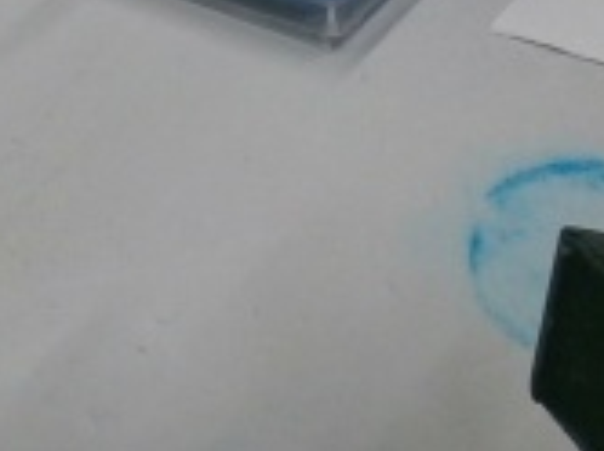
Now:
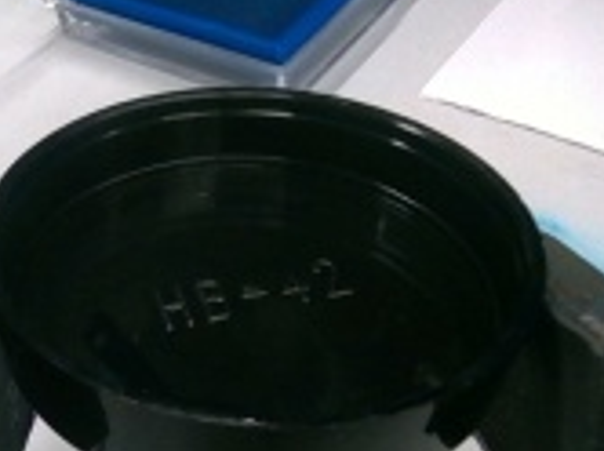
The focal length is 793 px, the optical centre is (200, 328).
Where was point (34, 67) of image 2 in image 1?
[64, 0]
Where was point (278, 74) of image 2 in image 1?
[328, 6]
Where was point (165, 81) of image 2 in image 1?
[203, 16]
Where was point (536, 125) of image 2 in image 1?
out of view
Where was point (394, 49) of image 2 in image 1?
out of view
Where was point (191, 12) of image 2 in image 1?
out of view
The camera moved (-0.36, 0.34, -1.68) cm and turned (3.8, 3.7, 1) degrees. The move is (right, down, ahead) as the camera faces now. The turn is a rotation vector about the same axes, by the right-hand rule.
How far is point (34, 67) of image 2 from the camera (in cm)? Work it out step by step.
Same point in image 1: (64, 0)
Lens distortion: small
Without the rotation = (64, 0) rotated by (-3.8, -3.7, -1) degrees = (9, 59)
Shift in x = 9 − 34 = -25 px
Pixels from centre = 9 − 200 = -191 px
Depth = (focal length × move right − pixels from centre × move ahead) ÷ shift = (793 × (-0.36) − (-191) × (-1.68)) ÷ (-25) = (-285.48 − 320.88) ÷ (-25) = -606.36 ÷ (-25) = 24.3 cm
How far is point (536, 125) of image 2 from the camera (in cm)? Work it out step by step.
Same point in image 1: out of view, so can't triangulate
Depth by eye ≈ 19.9 cm
